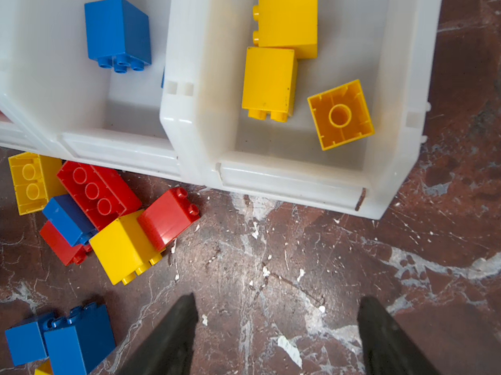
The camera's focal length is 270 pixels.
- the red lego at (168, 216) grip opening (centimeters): 4.3
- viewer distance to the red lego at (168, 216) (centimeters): 21.7
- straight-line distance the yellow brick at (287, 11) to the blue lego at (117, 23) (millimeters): 124
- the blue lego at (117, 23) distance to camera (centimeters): 19.9
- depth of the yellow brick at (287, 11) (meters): 0.177
